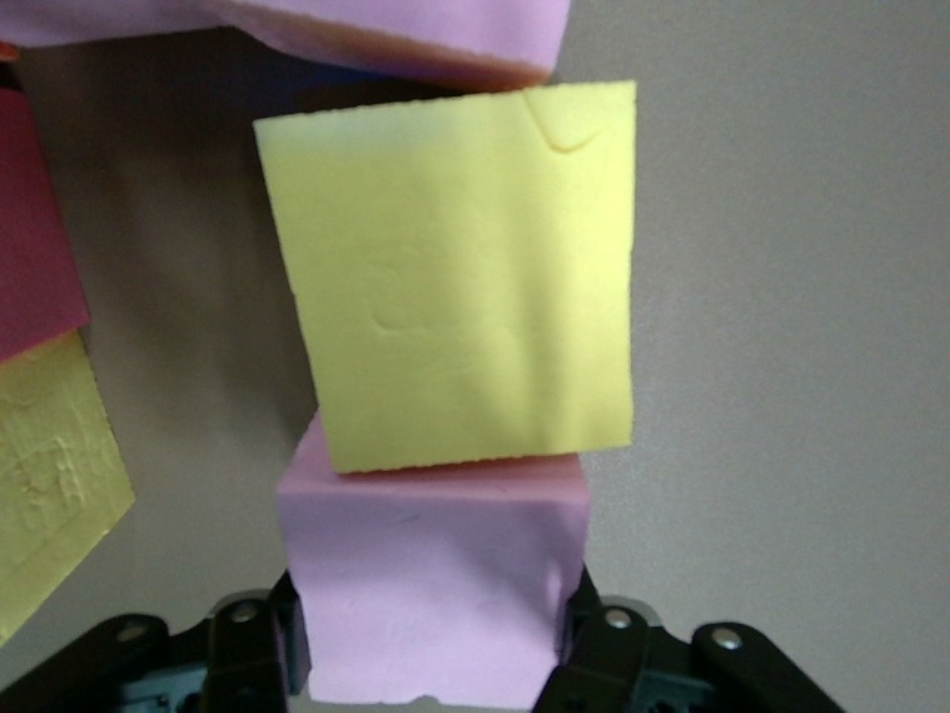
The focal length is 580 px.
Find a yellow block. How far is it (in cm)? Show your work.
Position in the image: (456, 230)
Edges: (444, 100), (484, 458)
Size in the image = √((484 − 444)² + (458 − 100)²) = 360 px
Real size ≈ 6.2 cm
Distance = focal length × real size / size in the image = 580 × 6.2 / 360 = 10.0 cm
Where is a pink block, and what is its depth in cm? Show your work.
Position in the image: (437, 575)
Edges: (289, 554), (569, 596)
Size in the image = √((569 − 289)² + (596 − 554)²) = 283 px
Real size ≈ 5.8 cm
Distance = focal length × real size / size in the image = 580 × 5.8 / 283 = 11.9 cm
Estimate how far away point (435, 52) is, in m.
0.086
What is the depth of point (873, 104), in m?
0.141
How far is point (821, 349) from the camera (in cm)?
16.3
